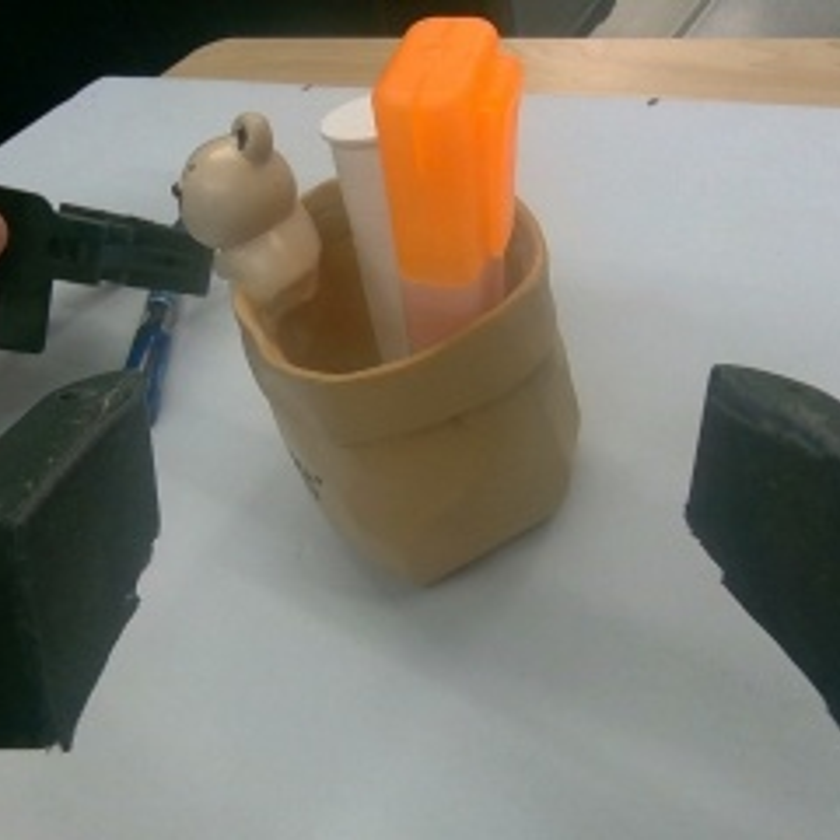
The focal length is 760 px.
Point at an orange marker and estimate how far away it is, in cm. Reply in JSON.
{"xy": [446, 96], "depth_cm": 10.9}
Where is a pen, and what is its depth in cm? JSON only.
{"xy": [152, 323], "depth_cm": 29.3}
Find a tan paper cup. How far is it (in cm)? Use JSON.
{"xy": [428, 435], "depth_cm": 15.2}
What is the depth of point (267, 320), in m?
0.17
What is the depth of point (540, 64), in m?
0.42
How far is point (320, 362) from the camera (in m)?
0.20
